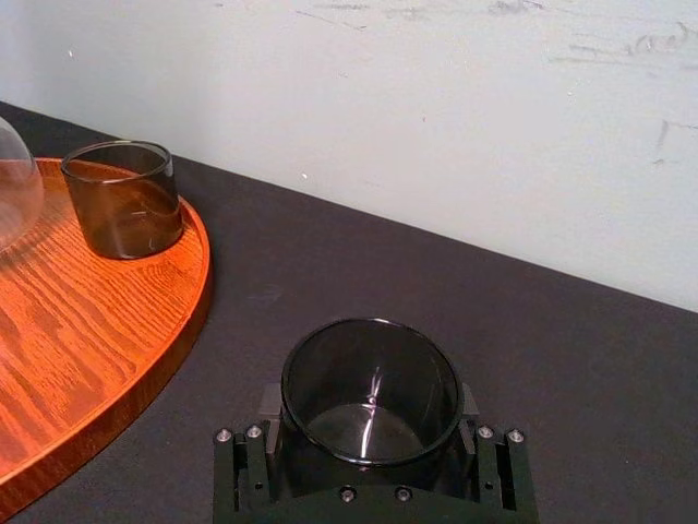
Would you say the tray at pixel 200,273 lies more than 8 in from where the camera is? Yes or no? yes
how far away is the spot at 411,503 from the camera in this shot approx. 4.7 in
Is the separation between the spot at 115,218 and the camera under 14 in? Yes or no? yes
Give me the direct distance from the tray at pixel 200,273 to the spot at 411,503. approx. 7.8 in
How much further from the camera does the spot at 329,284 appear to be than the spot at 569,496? approx. 4.3 in
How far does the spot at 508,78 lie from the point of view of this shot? approx. 11.3 in
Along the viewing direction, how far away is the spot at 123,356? approx. 8.9 in
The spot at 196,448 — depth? approx. 7.6 in
